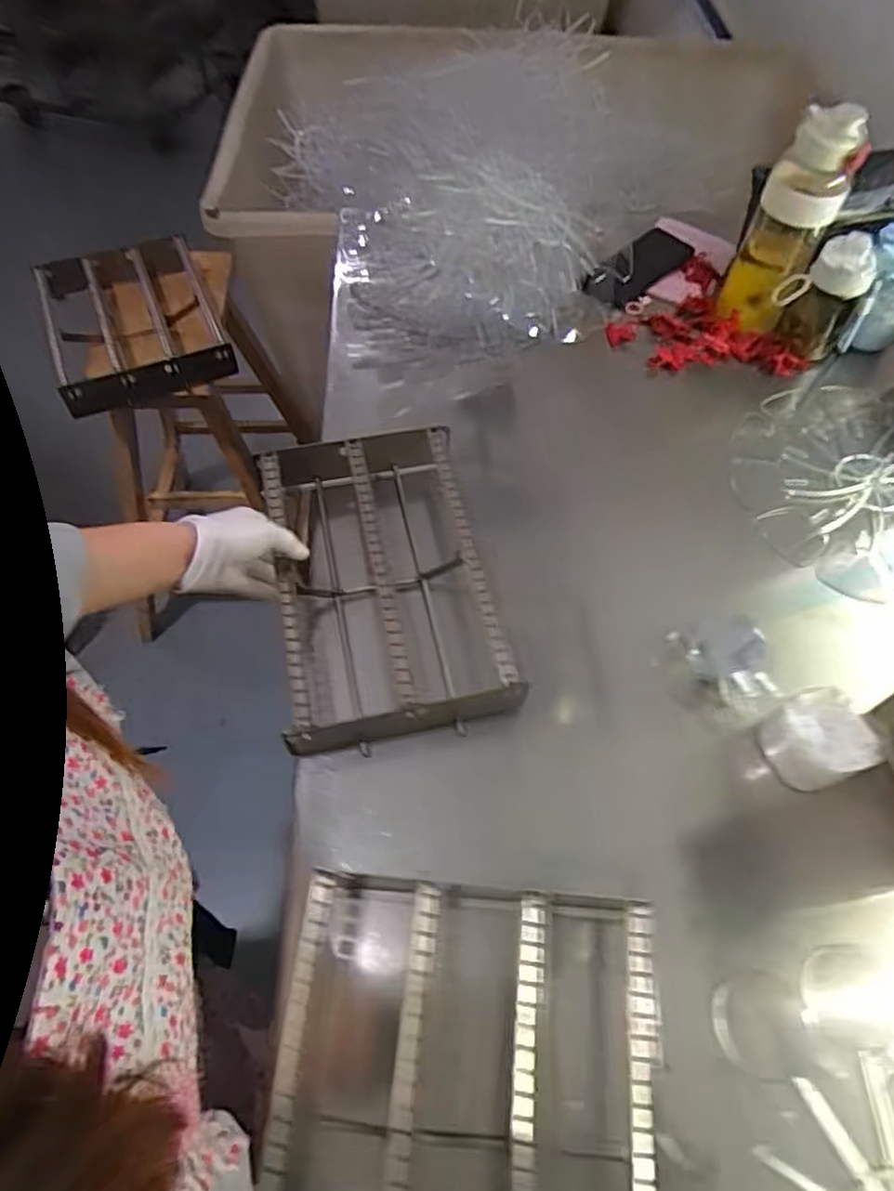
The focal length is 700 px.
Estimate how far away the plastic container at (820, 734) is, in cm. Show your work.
Endpoints: (764, 761), (866, 718)
True span ≈ 9.8 cm
Span in the image = √((866 − 764)² + (761 − 718)²) = 111 px
Depth = focal length × true span / span in the image = 700 × 9.8 / 111 = 61.8 cm
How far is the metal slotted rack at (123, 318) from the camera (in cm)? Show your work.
Endpoints: (48, 345), (218, 310)
True span ≈ 26.9 cm
Span in the image = √((218 − 48)² + (345 − 310)²) = 174 px
Depth = focal length × true span / span in the image = 700 × 26.9 / 174 = 108.2 cm
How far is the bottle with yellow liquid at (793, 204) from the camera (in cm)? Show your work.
Endpoints: (855, 103), (734, 323)
True span ≈ 30.6 cm
Span in the image = √((855 − 734)² + (323 − 103)²) = 251 px
Depth = focal length × true span / span in the image = 700 × 30.6 / 251 = 85.3 cm
